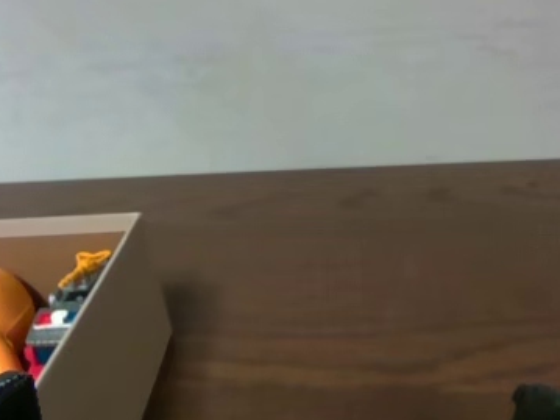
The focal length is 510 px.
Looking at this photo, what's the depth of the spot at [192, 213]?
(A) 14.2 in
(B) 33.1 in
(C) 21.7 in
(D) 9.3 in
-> (C)
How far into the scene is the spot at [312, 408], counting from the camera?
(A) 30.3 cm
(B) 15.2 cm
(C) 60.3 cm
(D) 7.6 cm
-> (A)
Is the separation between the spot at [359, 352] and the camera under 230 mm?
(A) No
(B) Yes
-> (A)
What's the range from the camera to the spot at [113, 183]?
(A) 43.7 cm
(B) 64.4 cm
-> (B)
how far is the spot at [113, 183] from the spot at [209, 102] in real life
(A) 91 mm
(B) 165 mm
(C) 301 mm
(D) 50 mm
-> (B)
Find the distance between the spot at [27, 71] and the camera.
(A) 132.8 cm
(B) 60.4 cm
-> (B)
